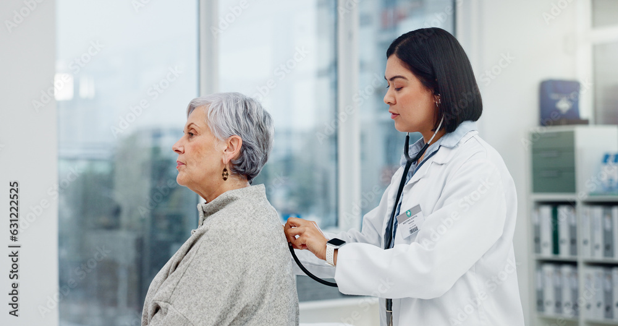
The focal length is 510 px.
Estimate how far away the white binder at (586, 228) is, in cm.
314.5
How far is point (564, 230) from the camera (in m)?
3.21
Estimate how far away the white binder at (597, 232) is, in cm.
310.5
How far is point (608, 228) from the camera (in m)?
3.07
